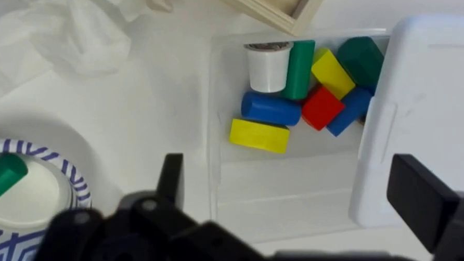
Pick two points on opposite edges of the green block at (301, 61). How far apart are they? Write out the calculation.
Physical span ≈ 6.1 cm
Opposite edges: (293, 99), (306, 41)
Span in pixels = sqrt((306 - 293)^2 + (99 - 41)^2) = 59 px
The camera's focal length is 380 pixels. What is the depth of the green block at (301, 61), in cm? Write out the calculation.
Distance from the camera = focal length * physical span / span in pixels = 380 * 6.1 / 59 = 39.3 cm
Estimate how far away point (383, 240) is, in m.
0.57
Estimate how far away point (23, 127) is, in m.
0.38
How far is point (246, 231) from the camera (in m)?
0.50
